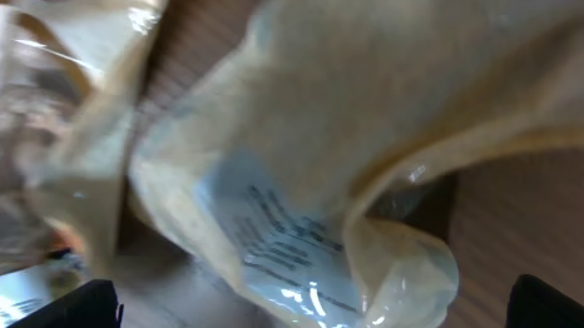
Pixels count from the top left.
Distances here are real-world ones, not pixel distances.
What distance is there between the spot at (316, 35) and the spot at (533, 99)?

approximately 3 inches

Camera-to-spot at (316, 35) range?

approximately 6 inches

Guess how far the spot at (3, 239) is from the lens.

approximately 6 inches

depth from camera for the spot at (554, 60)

approximately 5 inches

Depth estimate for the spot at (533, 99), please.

approximately 5 inches

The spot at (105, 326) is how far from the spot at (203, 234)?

approximately 2 inches

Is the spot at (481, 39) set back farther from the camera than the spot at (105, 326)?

yes

